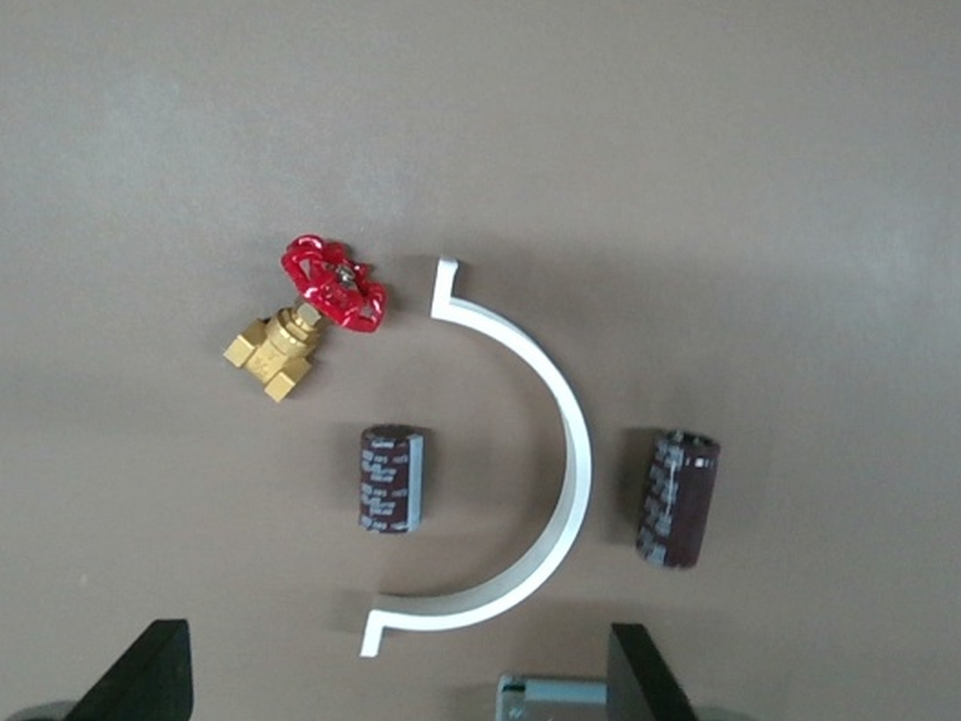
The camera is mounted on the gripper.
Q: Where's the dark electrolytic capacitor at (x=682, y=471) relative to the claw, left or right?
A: right
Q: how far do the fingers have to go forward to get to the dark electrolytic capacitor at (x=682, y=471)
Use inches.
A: 6.4 in
